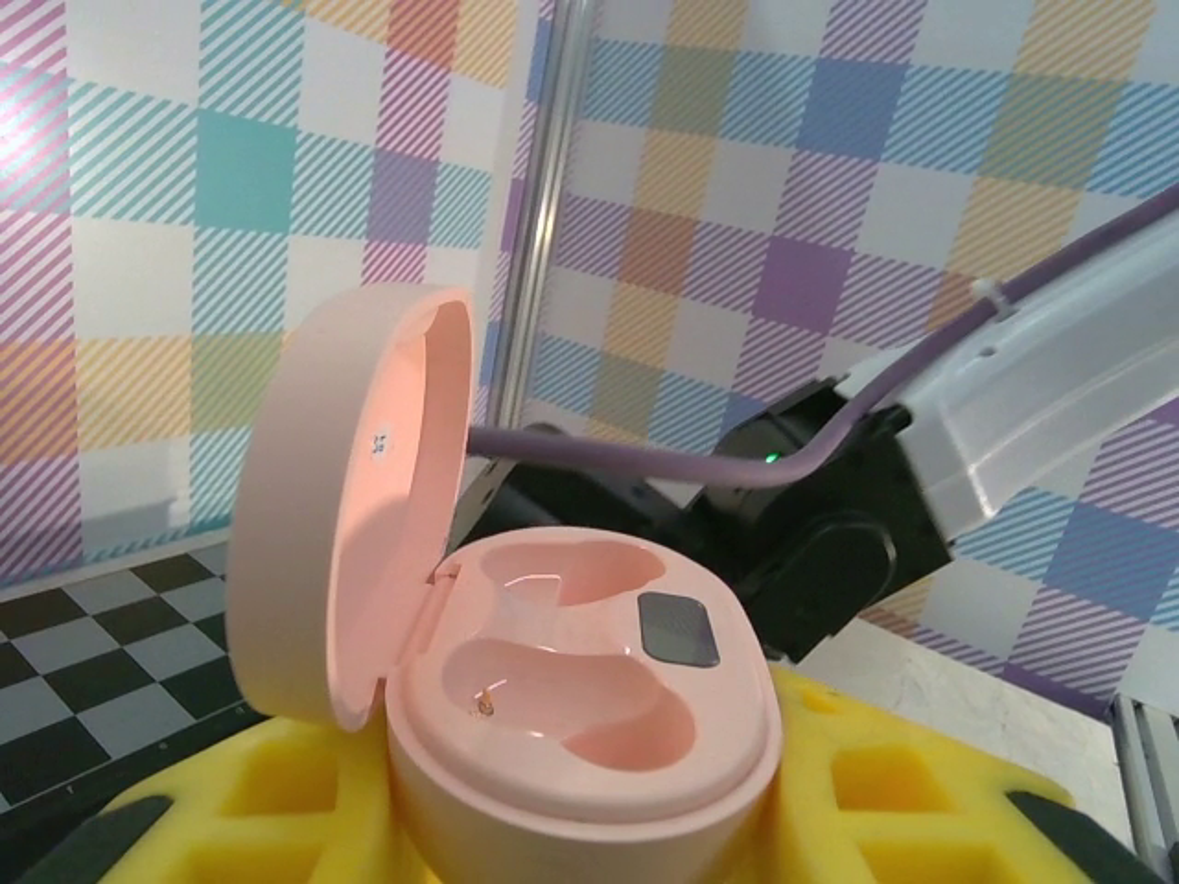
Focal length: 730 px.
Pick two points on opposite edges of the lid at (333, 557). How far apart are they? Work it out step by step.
True span ≈ 4.0 cm
Edge pixels: (301, 716), (391, 283)
Apparent span = √((391 - 301)² + (716 - 283)²) = 442 px
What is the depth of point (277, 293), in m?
0.649
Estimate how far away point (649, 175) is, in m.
0.835
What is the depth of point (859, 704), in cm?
7.6
